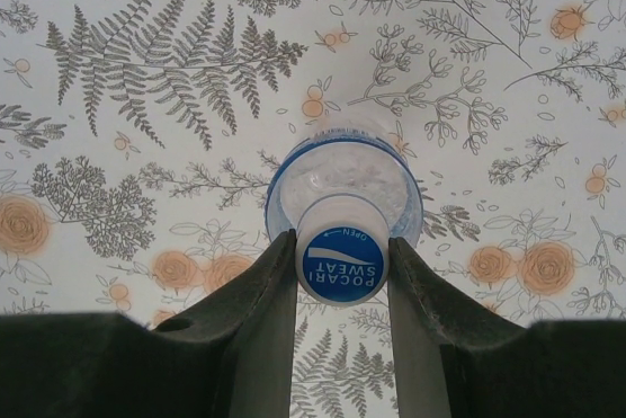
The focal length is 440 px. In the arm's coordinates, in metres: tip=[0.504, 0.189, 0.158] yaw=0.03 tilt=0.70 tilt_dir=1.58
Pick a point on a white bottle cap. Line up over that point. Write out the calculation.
White bottle cap: at (341, 249)
Going straight down, the gripper lands at: (344, 243)
Offset right in the image ≈ -0.002 m
Offset up in the image ≈ 0.006 m
Image right, in the arm's axes = (cos(yaw), sin(yaw)) = (cos(0.03), sin(0.03)) = (1.000, 0.030)
Image up, in the arm's axes = (-sin(yaw), cos(yaw)) = (-0.030, 1.000)
Move = offset right × image right + offset up × image up = -0.002 × (1.000, 0.030) + 0.006 × (-0.030, 1.000) = (-0.002, 0.006) m
New position = tip + move = (0.504, 0.189) + (-0.002, 0.006) = (0.502, 0.195) m
Length of the move = √((-0.002)² + 0.006²) = 0.006 m
Already lined up (within 0.02 m)? 0.006 < 0.02, so yes
